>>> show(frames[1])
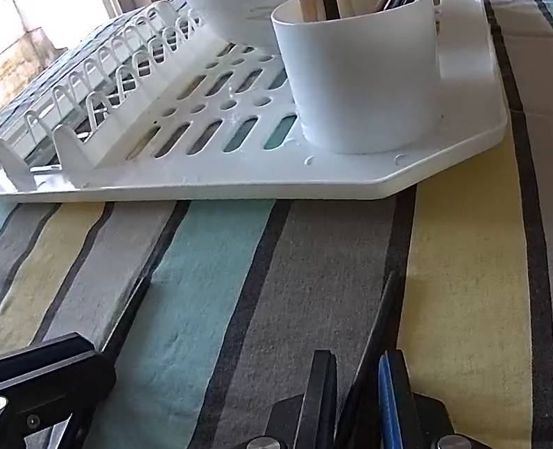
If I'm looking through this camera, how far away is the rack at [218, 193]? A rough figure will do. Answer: About 183 mm from the camera.
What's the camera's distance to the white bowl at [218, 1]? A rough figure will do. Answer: The camera is 237 mm from the white bowl at [218, 1].
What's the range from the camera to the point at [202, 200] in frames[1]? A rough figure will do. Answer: Around 202 mm.
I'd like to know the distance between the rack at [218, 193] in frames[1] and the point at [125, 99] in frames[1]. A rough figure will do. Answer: They're about 134 mm apart.
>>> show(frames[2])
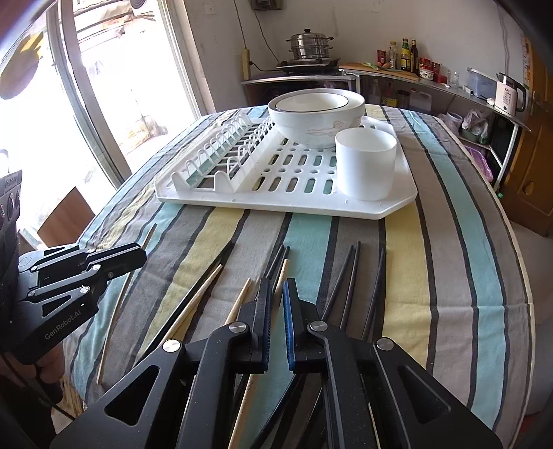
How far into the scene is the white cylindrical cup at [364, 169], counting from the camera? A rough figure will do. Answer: Approximately 188 mm.
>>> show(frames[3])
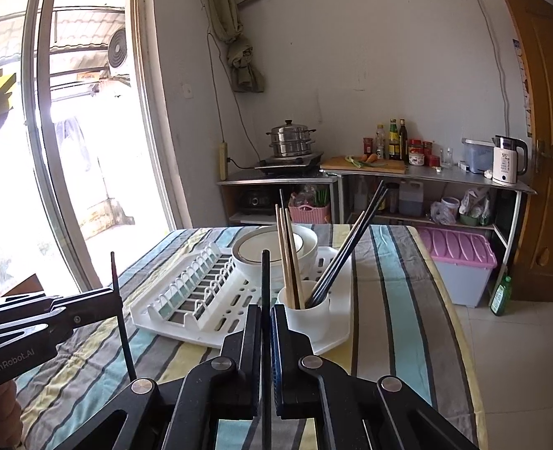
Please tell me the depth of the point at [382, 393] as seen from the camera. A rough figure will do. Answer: Depth: 58 mm.
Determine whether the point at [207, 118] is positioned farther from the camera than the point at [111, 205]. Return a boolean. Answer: False
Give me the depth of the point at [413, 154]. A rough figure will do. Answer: Looks like 1290 mm.
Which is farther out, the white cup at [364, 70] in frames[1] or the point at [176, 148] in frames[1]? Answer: The point at [176, 148] in frames[1] lies farther out.
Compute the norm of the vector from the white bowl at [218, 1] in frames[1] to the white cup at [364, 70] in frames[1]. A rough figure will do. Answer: About 138 mm.
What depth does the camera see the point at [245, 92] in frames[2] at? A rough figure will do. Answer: Its depth is about 1212 mm.
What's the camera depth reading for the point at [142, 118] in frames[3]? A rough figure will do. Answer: Close to 1188 mm.
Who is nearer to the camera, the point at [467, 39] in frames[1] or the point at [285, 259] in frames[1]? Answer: I'd say the point at [285, 259] in frames[1].
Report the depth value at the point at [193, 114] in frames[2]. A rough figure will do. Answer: 1130 mm from the camera.
